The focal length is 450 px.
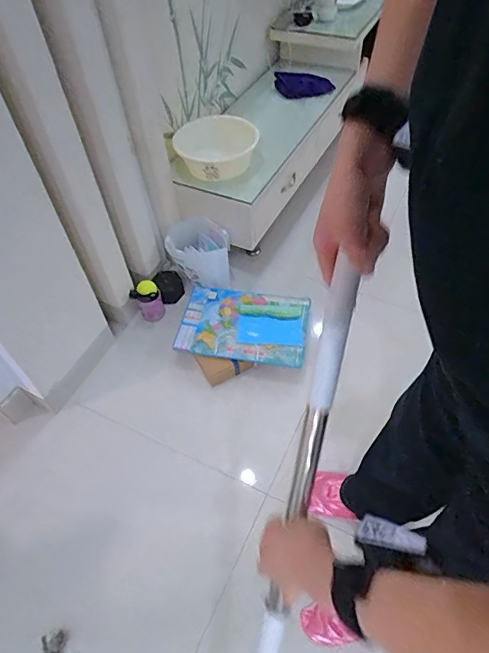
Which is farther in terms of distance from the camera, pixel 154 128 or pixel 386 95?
pixel 154 128

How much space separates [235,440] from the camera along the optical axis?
4.461 ft

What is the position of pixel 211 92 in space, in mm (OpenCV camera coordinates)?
(-131, -917, 1762)

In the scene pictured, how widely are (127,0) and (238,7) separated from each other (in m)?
0.707

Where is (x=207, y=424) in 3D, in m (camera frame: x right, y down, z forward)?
(-0.116, 0.304, 1.397)

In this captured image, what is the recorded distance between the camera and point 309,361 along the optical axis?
4.670 feet

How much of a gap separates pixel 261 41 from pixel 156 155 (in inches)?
32.94

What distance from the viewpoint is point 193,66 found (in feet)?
5.324

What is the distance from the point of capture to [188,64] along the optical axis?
1.597 meters

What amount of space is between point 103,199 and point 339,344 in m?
1.117

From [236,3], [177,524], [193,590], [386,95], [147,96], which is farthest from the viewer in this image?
[236,3]

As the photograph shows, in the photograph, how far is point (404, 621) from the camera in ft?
0.986

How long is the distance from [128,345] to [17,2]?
0.944m

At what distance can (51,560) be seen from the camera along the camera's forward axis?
3.714 feet

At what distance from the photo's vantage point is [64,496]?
1.234 meters

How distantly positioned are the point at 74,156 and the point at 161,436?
2.724ft

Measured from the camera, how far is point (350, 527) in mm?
1185

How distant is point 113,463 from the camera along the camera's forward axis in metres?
1.307

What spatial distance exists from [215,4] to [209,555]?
5.927 feet

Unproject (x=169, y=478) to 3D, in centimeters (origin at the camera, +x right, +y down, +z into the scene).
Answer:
(-21.6, 43.8, 129.8)

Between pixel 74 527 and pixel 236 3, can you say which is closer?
pixel 74 527

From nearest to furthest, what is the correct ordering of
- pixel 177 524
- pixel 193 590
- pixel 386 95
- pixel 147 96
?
1. pixel 386 95
2. pixel 193 590
3. pixel 177 524
4. pixel 147 96

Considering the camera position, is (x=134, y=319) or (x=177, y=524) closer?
(x=177, y=524)
